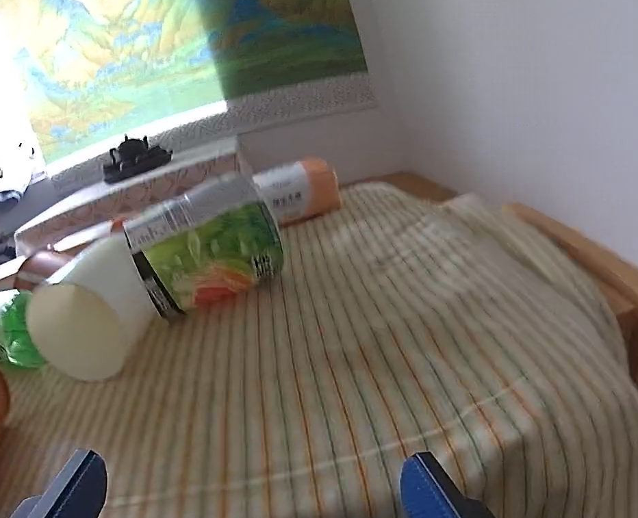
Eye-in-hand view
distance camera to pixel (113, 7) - 1414 mm.
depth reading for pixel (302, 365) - 219 mm.
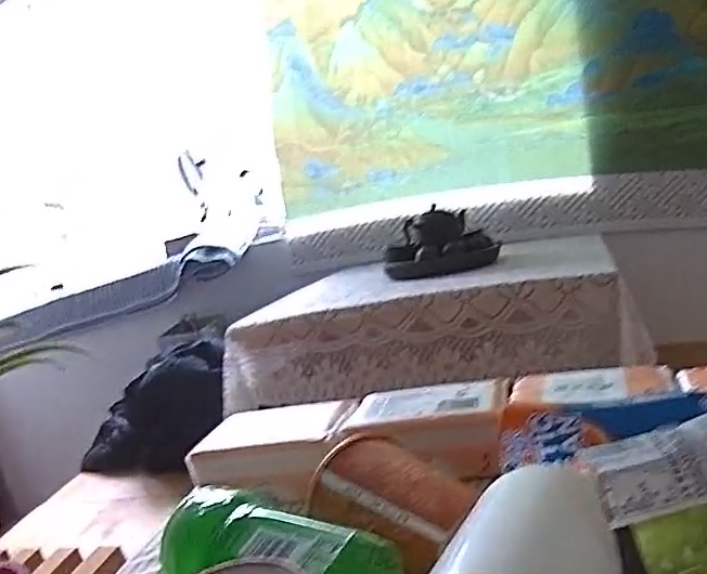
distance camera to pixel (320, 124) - 1864 mm.
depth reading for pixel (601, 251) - 1289 mm.
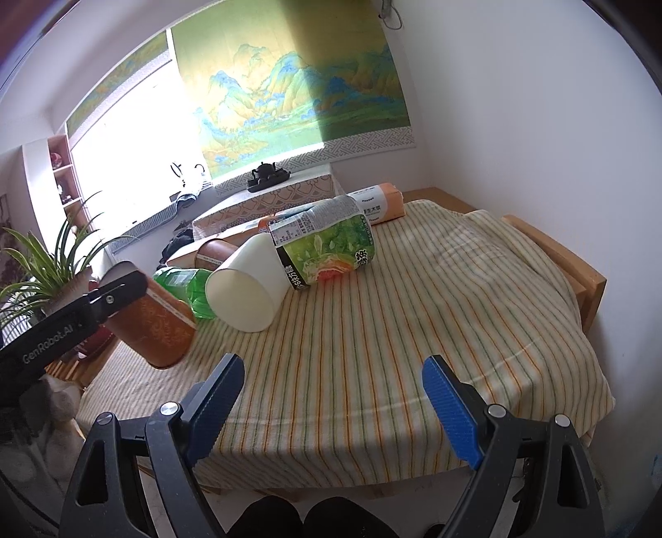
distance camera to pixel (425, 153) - 1555 mm.
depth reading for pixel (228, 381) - 93 mm.
